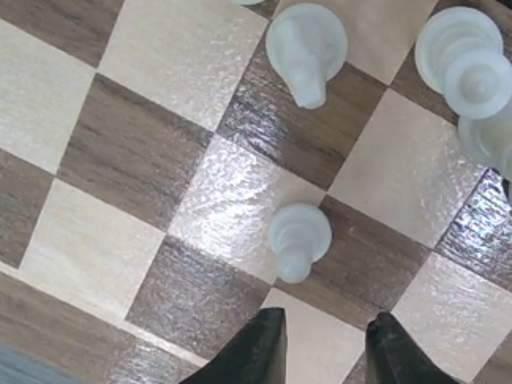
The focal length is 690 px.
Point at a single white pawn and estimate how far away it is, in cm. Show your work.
Pixel: (301, 236)
Endpoints: (299, 203), (299, 282)
Size in the image = 282 - 203 = 79 px
Actual size ≈ 2.0 cm
Depth = focal length × actual size / size in the image = 690 × 2.0 / 79 = 17.5 cm
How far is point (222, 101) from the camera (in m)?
0.16
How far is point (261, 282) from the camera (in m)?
0.18
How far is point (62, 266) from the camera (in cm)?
18.0
